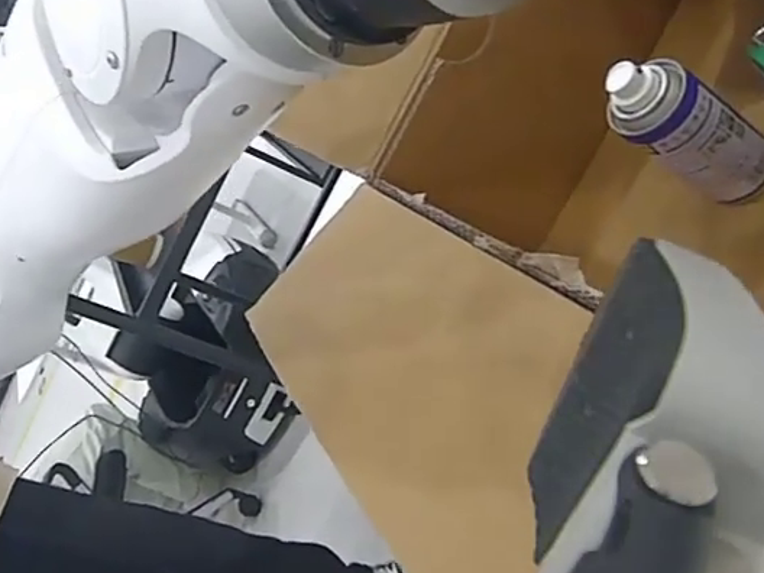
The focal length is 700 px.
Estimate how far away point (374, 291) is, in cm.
37.7
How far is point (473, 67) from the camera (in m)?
0.461
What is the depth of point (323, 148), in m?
0.485
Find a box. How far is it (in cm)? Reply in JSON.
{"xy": [416, 329], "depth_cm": 33.3}
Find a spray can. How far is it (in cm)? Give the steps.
Position in the image: (660, 106)
Opposite edges: (665, 162), (713, 92)
Size in pixels = √((713 − 665)² + (162 − 92)²) = 85 px
Physical size ≈ 4.3 cm
Distance = focal length × physical size / size in pixels = 700 × 4.3 / 85 = 35.4 cm
